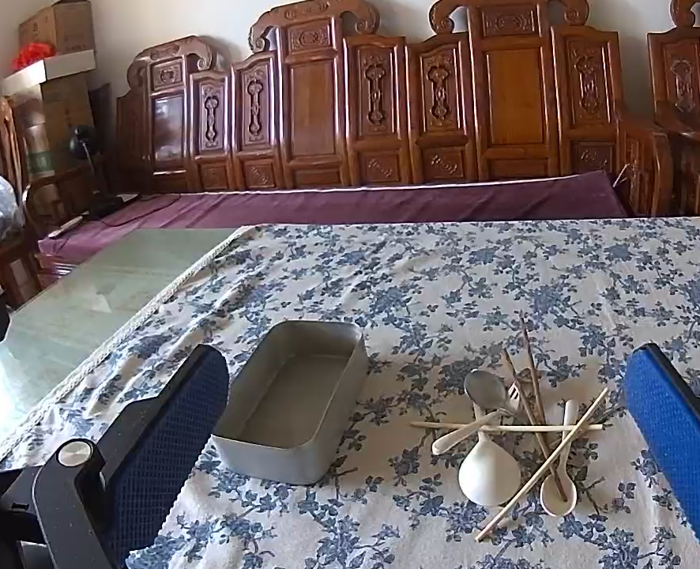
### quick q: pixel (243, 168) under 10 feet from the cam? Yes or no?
yes

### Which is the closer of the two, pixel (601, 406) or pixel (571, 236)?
pixel (601, 406)

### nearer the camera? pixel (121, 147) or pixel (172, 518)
pixel (172, 518)

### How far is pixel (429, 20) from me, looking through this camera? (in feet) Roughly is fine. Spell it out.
five feet

